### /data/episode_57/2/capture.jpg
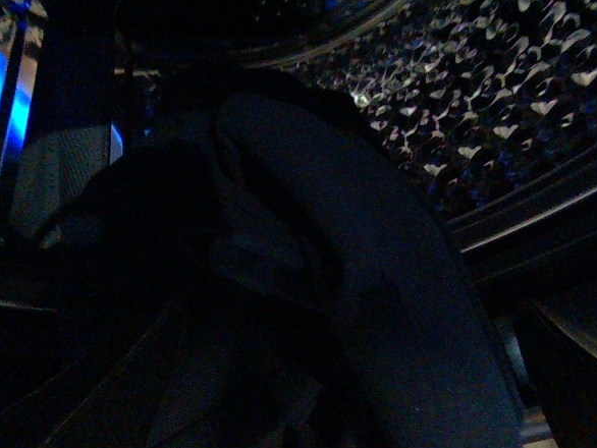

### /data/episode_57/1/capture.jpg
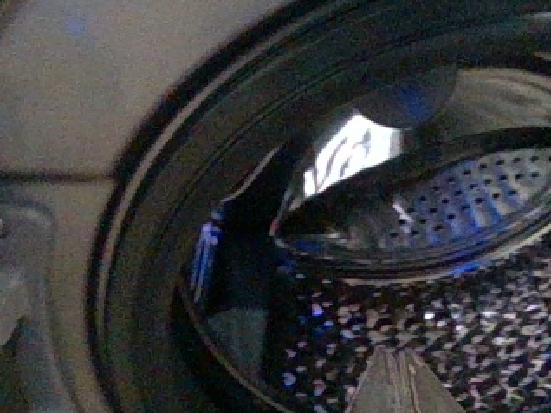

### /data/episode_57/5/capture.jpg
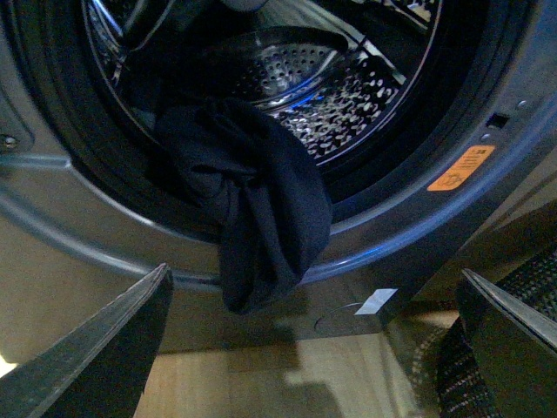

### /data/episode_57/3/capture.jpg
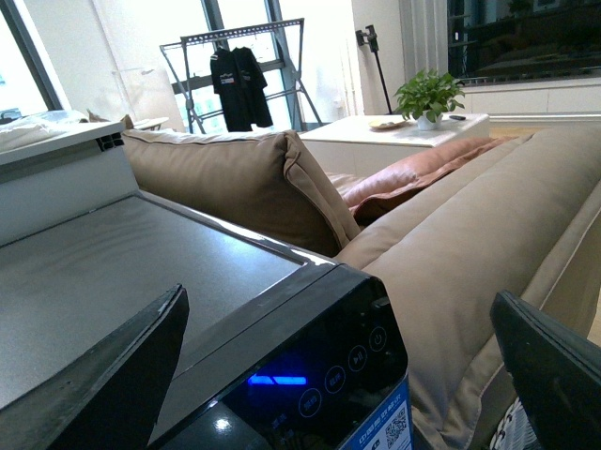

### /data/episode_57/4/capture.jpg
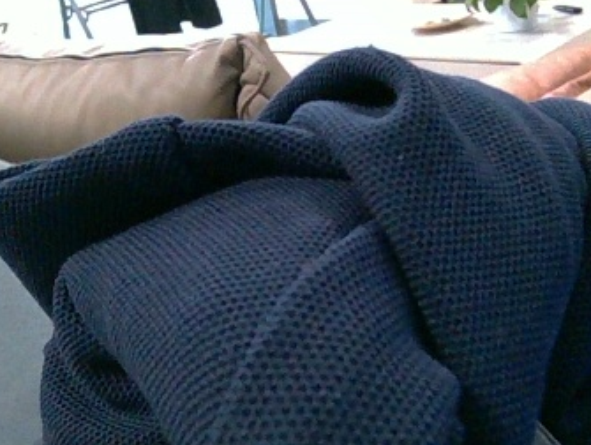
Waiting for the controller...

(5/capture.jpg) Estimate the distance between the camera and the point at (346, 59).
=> Approximately 74 centimeters.
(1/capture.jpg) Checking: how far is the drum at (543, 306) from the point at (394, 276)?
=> Somewhere around 18 centimeters.
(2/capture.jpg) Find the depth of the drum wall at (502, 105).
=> Around 34 centimeters.
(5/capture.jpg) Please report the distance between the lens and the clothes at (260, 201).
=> It's roughly 33 centimeters from the lens.
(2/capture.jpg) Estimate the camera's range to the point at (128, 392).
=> 8 centimeters from the camera.
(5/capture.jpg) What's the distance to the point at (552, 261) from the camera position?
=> 46 centimeters, roughly.
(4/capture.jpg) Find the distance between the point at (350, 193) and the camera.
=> I'd say 8 centimeters.
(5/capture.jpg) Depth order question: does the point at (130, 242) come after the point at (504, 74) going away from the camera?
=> yep
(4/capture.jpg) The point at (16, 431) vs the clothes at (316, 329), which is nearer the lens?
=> Should be the clothes at (316, 329).
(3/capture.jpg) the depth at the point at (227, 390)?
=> The camera is 20 centimeters from the point at (227, 390).
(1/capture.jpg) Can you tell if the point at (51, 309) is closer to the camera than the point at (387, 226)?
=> yep
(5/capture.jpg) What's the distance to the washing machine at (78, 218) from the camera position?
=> It's about 31 centimeters away.
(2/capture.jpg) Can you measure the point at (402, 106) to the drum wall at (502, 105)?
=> My estimate is 11 centimeters.
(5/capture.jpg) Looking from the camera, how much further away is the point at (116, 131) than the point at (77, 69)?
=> 6 centimeters.
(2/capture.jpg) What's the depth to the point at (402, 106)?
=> 43 centimeters.
